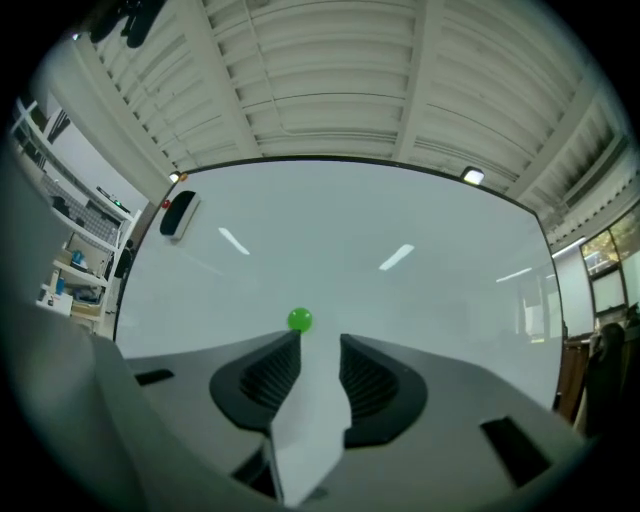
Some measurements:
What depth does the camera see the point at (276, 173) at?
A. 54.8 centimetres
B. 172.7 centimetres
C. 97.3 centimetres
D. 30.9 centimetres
D
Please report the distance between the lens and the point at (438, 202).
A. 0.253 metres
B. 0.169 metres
A
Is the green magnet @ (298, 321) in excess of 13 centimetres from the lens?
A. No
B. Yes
B
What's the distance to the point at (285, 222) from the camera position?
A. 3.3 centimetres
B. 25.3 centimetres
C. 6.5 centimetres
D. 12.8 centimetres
B
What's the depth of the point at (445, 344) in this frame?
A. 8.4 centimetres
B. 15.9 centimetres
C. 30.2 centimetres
B
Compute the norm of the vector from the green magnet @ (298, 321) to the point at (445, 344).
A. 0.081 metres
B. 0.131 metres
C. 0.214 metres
C
